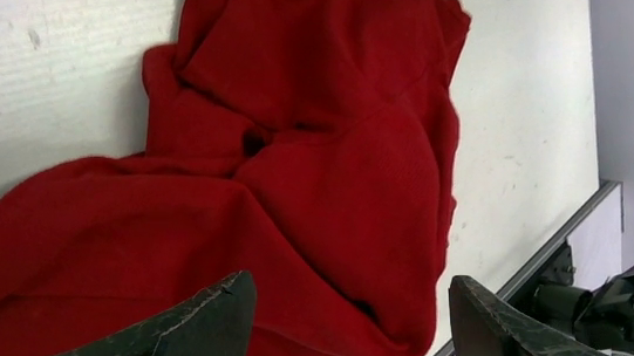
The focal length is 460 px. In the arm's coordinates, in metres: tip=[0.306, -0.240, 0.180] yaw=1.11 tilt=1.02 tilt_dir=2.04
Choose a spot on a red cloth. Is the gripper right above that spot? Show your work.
Red cloth: pixel (295, 164)
Going straight down, the gripper lands at: (200, 245)
Offset right in the picture ≈ 0.042 m
Offset up in the picture ≈ 0.040 m
Picture right, in the arm's axes = (cos(yaw), sin(yaw)) = (cos(1.11), sin(1.11)) = (0.445, 0.896)
Picture up, in the arm's axes = (-sin(yaw), cos(yaw)) = (-0.896, 0.445)
Move = offset right × picture right + offset up × picture up = 0.042 × (0.445, 0.896) + 0.040 × (-0.896, 0.445) = (-0.017, 0.055) m
Target = tip + move = (0.306, -0.240) + (-0.017, 0.055) = (0.289, -0.185) m
Length of the move = √((-0.017)² + 0.055²) = 0.058 m
Lined up (within 0.02 m)? 0.058 ≥ 0.02, so no
